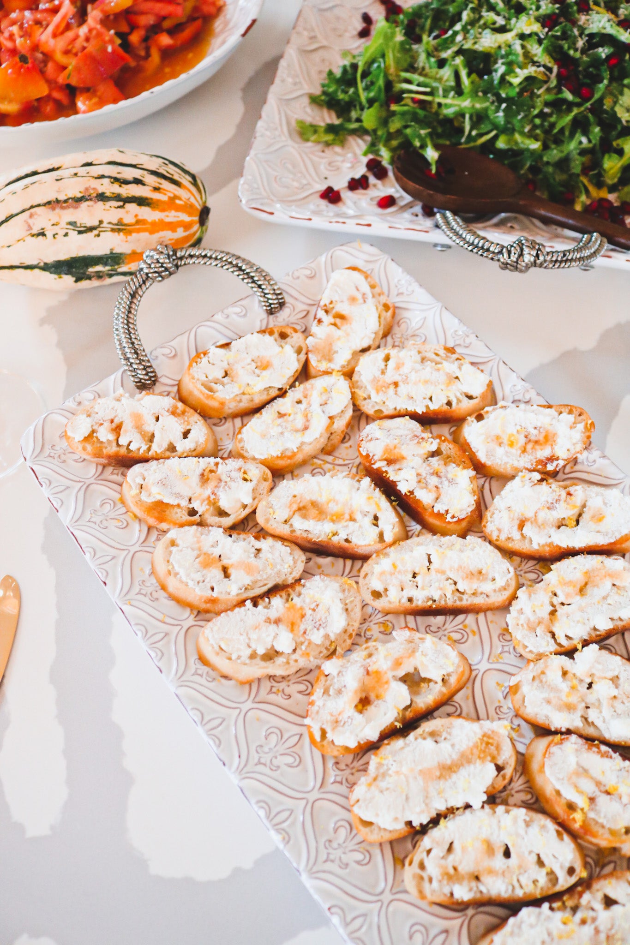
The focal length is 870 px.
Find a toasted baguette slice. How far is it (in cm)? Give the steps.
Position in the image: (493, 857)
Endpoints: (404, 867), (580, 850)
Size in the image = √((580 − 404)² + (867 − 850)²) = 177 px
True size ≈ 8.0 cm
Distance = focal length × true size ÷ size in the image = 870 × 8.0 ÷ 177 = 39.3 cm
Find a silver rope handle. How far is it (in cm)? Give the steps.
Position in the image: (165, 269)
Endpoints: (113, 333), (248, 260)
Size in the image = √((248 − 113)² + (333 − 260)²) = 153 px
True size ≈ 9.5 cm
Distance = focal length × true size ÷ size in the image = 870 × 9.5 ÷ 153 = 54.0 cm
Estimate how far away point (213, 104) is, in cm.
71.2
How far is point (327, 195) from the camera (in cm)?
60.8
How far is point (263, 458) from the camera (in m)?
0.499
